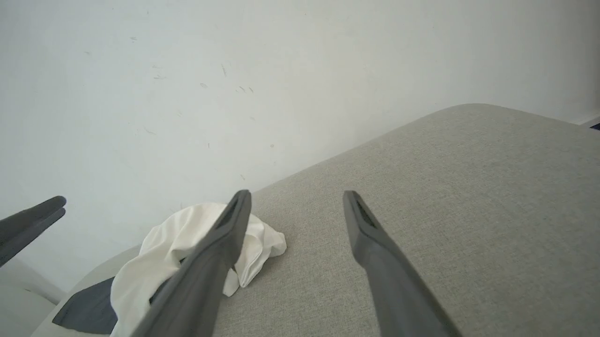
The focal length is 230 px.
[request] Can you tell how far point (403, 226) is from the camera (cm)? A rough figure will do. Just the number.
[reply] 25
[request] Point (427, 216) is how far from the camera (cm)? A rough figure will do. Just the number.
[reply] 24
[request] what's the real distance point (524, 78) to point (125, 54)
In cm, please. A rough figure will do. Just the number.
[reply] 97
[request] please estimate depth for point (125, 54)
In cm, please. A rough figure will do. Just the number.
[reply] 52
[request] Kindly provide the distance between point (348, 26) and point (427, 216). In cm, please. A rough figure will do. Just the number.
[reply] 44
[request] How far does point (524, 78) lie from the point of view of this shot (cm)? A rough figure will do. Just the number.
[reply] 55
